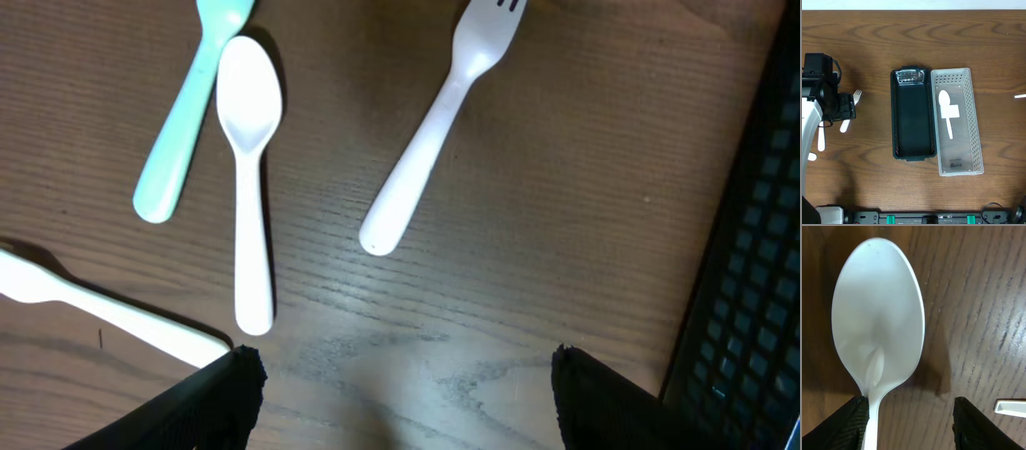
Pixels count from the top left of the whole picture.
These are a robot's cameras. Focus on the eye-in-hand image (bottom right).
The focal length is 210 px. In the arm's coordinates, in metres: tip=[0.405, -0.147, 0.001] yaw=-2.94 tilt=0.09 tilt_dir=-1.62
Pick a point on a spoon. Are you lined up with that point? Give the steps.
Spoon: at (877, 323)
Spot straight below the gripper: (908, 397)
Gap right in the picture ≈ -0.013 m
Gap up in the picture ≈ 0.039 m
Picture right, in the arm's axes = (cos(yaw), sin(yaw)) = (cos(-2.94), sin(-2.94)) = (-0.980, -0.200)
Picture up, in the arm's axes = (-sin(yaw), cos(yaw)) = (0.200, -0.980)
Move = gap right × picture right + gap up × picture up = -0.013 × (-0.980, -0.200) + 0.039 × (0.200, -0.980) = (0.021, -0.036) m
New position = tip + move = (0.405, -0.147) + (0.021, -0.036) = (0.426, -0.183) m
Distance to move = √(0.021² + (-0.036)²) = 0.042 m
Lined up (within 0.02 m)? 0.042 ≥ 0.02, so no
